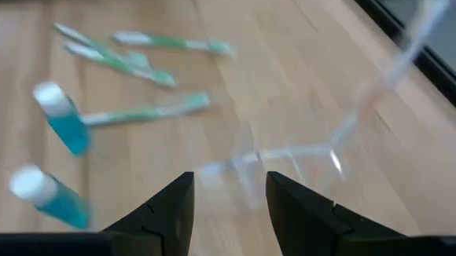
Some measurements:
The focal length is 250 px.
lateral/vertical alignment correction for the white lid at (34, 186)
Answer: 13.4 cm left, 4.1 cm down
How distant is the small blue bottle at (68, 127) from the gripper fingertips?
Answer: 20.7 cm
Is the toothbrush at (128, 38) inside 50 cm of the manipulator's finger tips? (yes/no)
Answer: Yes
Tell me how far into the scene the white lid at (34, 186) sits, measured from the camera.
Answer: 18.0 cm
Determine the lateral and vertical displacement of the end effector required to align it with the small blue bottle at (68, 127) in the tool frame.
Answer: 14.8 cm left, 2.3 cm down
